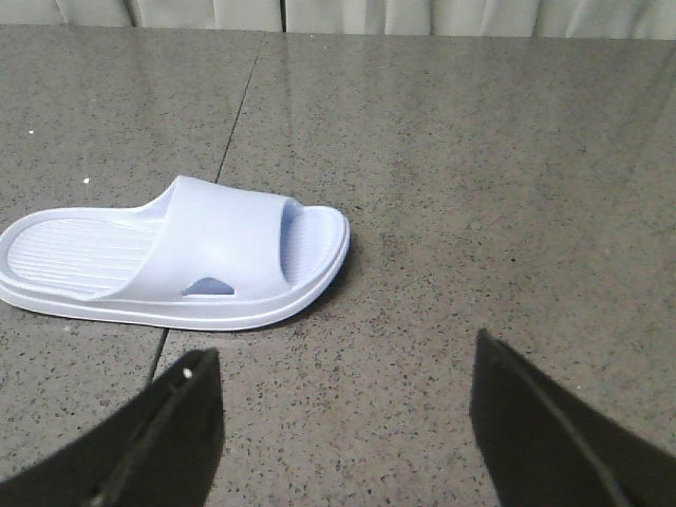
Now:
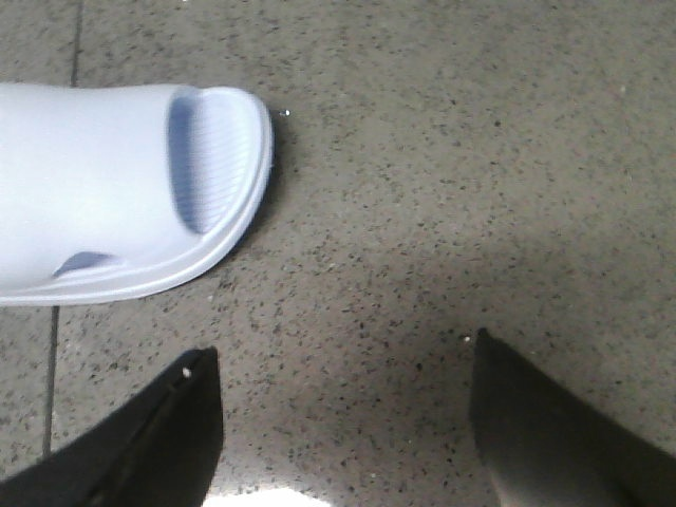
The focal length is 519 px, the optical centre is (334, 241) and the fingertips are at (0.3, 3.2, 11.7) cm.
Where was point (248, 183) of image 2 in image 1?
[329, 260]
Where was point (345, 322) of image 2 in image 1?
[392, 372]
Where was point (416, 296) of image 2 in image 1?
[451, 362]
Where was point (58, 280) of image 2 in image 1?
[184, 298]
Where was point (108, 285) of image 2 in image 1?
[216, 311]
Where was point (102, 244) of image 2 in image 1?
[224, 274]
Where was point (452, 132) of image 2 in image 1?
[479, 261]
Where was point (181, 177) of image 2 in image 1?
[283, 249]
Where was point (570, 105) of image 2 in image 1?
[568, 255]
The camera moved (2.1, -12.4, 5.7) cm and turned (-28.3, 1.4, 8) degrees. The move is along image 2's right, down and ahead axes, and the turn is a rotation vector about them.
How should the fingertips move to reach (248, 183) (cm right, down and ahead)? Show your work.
Match in image 1: (329, 260)
Lens distortion: small
Corrected for the turn = (329, 260) rotated by (28.3, -1.4, -8) degrees = (298, -12)
Parallax in y = -12 − 183 = -195 px
Pixels from centre = -12 − 241 = -253 px
Depth = (focal length × move down − pixels from centre × move ahead) ÷ parallax = (519 × (-12.4) − (-253) × 5.7) ÷ (-195) = (-6435.6 − (-1442.1)) ÷ (-195) = -4993.5 ÷ (-195) = 25.6 cm
Right of the camera = (x − centre x) × depth ÷ focal length = (248 − 334) × 25.6 ÷ 519 = -4.2 cm
Down from the camera = (y − centre y) × depth ÷ focal length = (183 − 241) × 25.6 ÷ 519 = -2.9 cm
From the fingertips = (right, down, depth) − fingertips = (-4.2, -2.9, 25.6) − (0.3, 3.2, 11.7) = (-4.5, -6.1, 13.9) cm
Between the fingers? no
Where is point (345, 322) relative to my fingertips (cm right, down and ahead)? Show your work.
Match in image 1: (392, 372)
Lens distortion: small
Corrected for the turn = (392, 372) rotated by (28.3, -1.4, -8) degrees = (379, 103)
Parallax in y = 103 − 322 = -219 px
Pixels from centre = 103 − 241 = -138 px
Depth = (focal length × move down − pixels from centre × move ahead) ÷ parallax = (519 × (-12.4) − (-138) × 5.7) ÷ (-219) = (-6435.6 − (-786.6)) ÷ (-219) = -5649 ÷ (-219) = 25.8 cm
Right of the camera = (x − centre x) × depth ÷ focal length = (345 − 334) × 25.8 ÷ 519 = 0.5 cm
Down from the camera = (y − centre y) × depth ÷ focal length = (322 − 241) × 25.8 ÷ 519 = 4.0 cm
From the fingertips = (right, down, depth) − fingertips = (0.5, 4.0, 25.8) − (0.3, 3.2, 11.7) = (0.2, 0.8, 14.1) cm
Between the fingers? no
